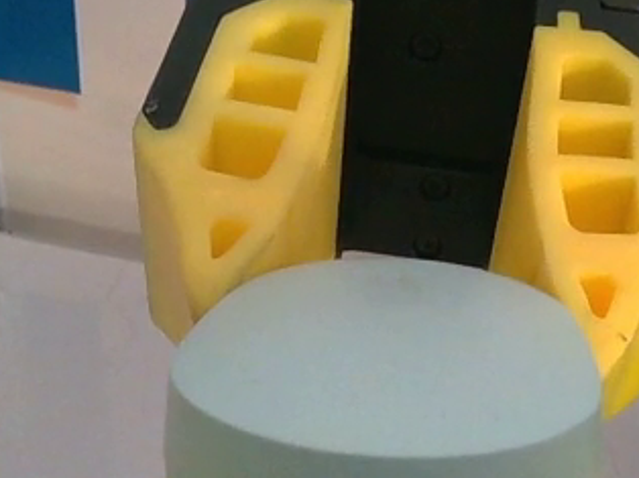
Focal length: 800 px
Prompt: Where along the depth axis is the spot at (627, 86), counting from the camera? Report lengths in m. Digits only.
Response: 0.116

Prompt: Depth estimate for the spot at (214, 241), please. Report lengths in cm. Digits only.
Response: 10.2

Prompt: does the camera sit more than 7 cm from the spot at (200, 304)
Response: yep

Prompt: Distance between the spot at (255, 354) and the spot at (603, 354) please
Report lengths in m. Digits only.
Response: 0.042

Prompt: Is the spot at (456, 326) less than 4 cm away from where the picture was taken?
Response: nope

